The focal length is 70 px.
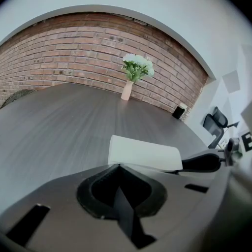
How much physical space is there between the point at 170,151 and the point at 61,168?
8.22 inches

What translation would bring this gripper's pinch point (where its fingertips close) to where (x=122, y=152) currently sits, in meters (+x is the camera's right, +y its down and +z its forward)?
(0.000, -0.010, 0.007)

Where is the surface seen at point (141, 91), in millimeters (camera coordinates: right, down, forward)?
(140, -311, 643)

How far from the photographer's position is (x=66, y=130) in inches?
5.27

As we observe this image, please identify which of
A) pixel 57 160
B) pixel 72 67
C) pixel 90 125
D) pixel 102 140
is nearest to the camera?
pixel 57 160

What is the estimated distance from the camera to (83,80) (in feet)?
1.690

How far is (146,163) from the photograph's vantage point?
0.401 feet

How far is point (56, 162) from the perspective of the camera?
0.259 feet

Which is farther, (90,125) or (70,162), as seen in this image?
(90,125)

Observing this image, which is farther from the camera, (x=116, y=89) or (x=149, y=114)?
(x=116, y=89)

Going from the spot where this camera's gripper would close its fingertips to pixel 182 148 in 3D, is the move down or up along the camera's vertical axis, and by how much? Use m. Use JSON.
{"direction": "down", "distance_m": 0.031}

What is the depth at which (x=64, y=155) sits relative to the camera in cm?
9.4

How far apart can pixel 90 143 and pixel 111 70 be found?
0.615 metres

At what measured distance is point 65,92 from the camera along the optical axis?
0.296 meters

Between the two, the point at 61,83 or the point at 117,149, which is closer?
the point at 117,149

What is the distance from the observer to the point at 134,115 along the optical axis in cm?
32.7

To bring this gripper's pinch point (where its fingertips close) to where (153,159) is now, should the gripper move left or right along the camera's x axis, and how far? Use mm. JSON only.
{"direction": "right", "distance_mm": 57}

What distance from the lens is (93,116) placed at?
21.2cm

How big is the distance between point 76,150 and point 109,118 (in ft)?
0.483

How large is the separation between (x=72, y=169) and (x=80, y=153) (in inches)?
1.23

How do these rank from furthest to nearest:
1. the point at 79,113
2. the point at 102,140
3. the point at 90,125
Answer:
the point at 79,113, the point at 90,125, the point at 102,140

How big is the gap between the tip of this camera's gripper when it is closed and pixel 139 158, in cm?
3.1

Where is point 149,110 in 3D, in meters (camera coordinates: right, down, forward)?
(0.151, -0.098, 0.478)

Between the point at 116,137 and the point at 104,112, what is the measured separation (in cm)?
15.7

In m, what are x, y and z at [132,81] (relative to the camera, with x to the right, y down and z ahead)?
(0.043, -0.279, 0.434)

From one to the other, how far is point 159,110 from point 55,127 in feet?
2.221

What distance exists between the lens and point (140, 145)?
135 millimetres
